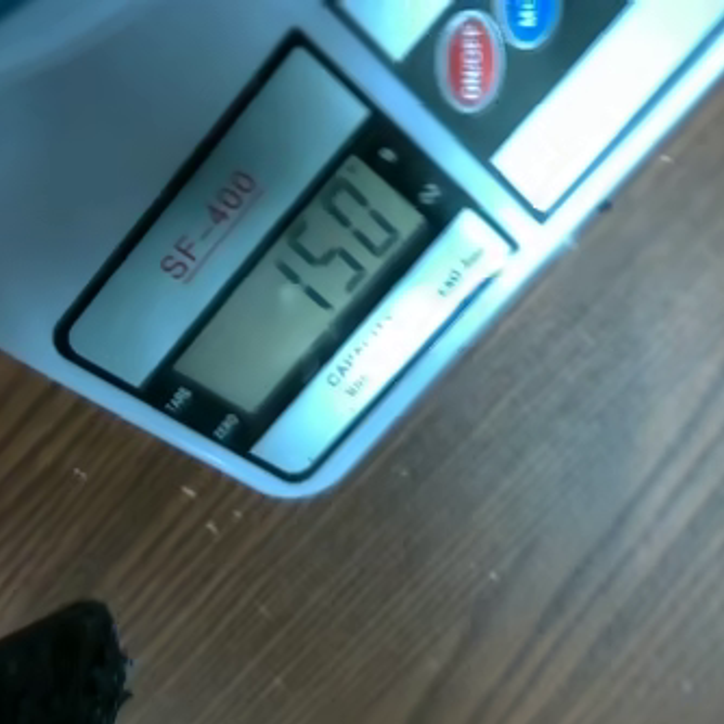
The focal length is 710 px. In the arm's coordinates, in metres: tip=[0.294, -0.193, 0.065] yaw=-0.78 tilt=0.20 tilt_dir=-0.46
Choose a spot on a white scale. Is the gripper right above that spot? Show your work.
White scale: at (29, 196)
Spot straight below the gripper: (403, 415)
Error right in the image: about -0.061 m
Error up in the image: about 0.054 m
Image right, in the arm's axes = (cos(yaw), sin(yaw)) = (cos(-0.78), sin(-0.78)) = (0.711, -0.703)
Image up, in the arm's axes = (-sin(yaw), cos(yaw)) = (0.703, 0.711)
Move = error right * image right + error up * image up = -0.061 * (0.711, -0.703) + 0.054 * (0.703, 0.711) = (-0.005, 0.081) m
Target = tip + move = (0.294, -0.193) + (-0.005, 0.081) = (0.289, -0.112) m
Distance to move = sqrt((-0.005)^2 + 0.081^2) = 0.081 m
Lined up (within 0.02 m)? 0.081 >= 0.02, so no
